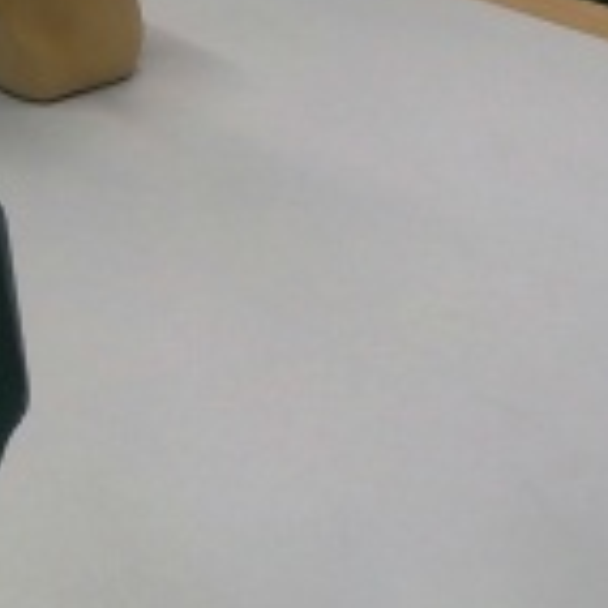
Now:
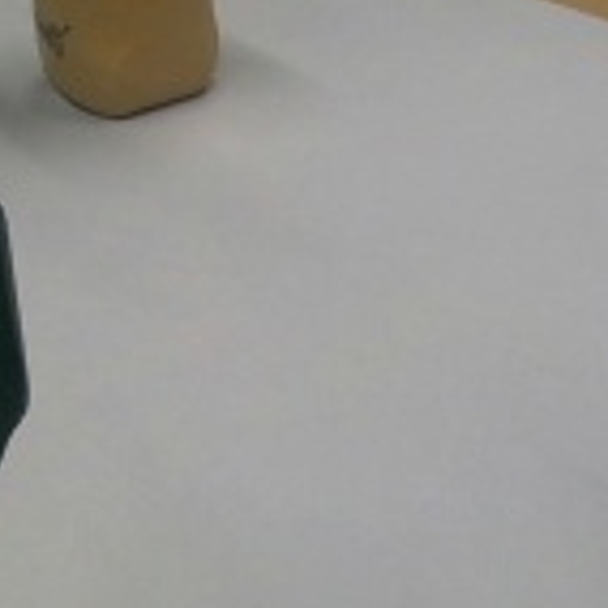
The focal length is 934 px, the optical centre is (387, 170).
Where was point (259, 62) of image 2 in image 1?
[182, 49]
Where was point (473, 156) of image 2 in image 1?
[389, 135]
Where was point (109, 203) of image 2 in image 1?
[41, 182]
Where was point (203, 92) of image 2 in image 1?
[128, 78]
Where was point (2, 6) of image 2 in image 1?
out of view
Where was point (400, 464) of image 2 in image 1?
[328, 405]
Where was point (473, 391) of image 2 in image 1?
[393, 341]
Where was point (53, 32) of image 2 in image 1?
out of view
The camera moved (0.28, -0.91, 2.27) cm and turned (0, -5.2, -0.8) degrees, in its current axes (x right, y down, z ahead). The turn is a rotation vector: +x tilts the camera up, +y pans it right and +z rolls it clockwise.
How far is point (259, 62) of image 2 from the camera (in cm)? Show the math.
Match in image 1: (182, 49)
Lens distortion: small
With the camera's turn undone = (182, 49) rotated by (0, 5.2, 0.8) degrees = (271, 49)
Parallax in y = 49 - 62 = -13 px
Pixels from centre = 49 - 170 = -121 px
Depth = (focal length × move down - pixels from centre × move ahead) / parallax = (934 × (-0.91) - (-121) × 2.27) / (-13) = (-849.94 - (-274.67)) / (-13) = -575.27 / (-13) = 44.3 cm
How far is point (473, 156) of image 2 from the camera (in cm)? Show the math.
Match in image 1: (389, 135)
Lens distortion: small
With the camera's turn undone = (389, 135) rotated by (0, 5.2, 0.8) degrees = (475, 135)
Parallax in y = 135 - 156 = -21 px
Pixels from centre = 135 - 170 = -35 px
Depth = (focal length × move down - pixels from centre × move ahead) / parallax = (934 × (-0.91) - (-35) × 2.27) / (-21) = (-849.94 - (-79.45)) / (-21) = -770.49 / (-21) = 36.7 cm
